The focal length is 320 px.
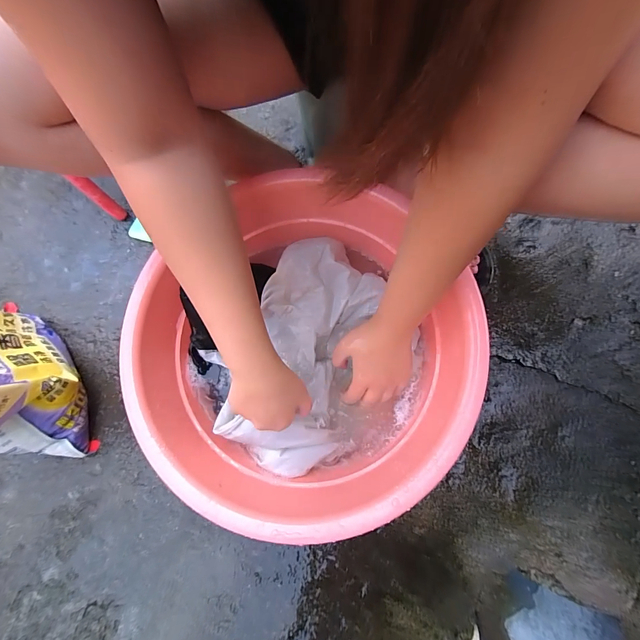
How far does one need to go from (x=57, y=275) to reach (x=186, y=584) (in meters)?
0.58

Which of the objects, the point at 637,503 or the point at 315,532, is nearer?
the point at 315,532

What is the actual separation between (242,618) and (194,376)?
1.138 feet

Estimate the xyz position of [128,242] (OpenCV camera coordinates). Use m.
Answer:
(-0.371, -0.150, 0.627)

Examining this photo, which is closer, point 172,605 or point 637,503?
point 637,503

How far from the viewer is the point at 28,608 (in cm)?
45.9

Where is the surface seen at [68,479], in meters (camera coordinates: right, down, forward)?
(-0.403, 0.255, 0.519)

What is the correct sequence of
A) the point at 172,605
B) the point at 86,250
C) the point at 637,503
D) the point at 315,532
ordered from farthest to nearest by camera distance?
the point at 86,250, the point at 172,605, the point at 637,503, the point at 315,532

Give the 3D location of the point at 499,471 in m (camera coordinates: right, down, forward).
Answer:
(0.263, 0.221, 0.475)

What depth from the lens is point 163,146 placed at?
25.9 cm

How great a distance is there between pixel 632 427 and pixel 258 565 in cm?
55.6

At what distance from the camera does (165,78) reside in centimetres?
24.2

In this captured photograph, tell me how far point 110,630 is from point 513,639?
0.62 m

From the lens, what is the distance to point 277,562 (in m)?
0.49

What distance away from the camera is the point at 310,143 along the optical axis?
0.59 meters

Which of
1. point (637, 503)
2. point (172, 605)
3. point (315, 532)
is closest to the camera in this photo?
point (315, 532)

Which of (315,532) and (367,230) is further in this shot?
(367,230)

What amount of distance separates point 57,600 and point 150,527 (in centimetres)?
14.6

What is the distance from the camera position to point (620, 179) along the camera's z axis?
0.23 m

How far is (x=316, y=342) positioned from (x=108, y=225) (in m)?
0.48

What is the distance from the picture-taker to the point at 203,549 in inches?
19.29

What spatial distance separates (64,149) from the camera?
280 millimetres

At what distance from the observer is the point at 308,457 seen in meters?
0.44
